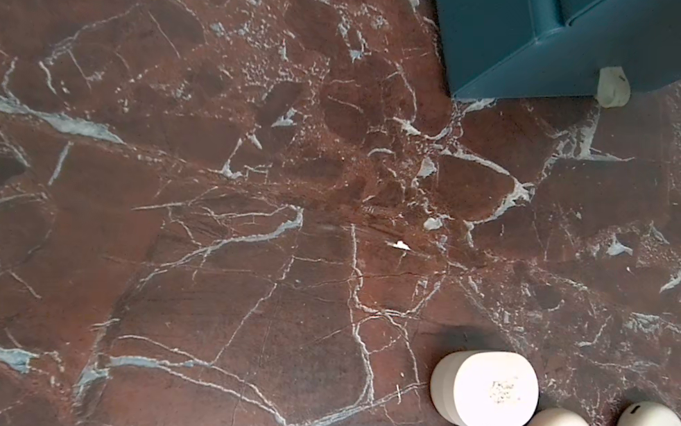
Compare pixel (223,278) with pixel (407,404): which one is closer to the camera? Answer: Pixel (223,278), by the look of it.
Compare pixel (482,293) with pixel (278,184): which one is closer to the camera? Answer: Pixel (278,184), by the look of it.
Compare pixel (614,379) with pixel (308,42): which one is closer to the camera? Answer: Pixel (308,42), by the look of it.
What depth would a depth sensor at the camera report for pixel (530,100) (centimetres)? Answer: 35.4 cm from the camera.
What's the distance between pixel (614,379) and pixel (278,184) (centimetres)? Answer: Around 26.9 cm, point to point.
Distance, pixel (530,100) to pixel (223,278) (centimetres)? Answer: I get 24.2 cm.
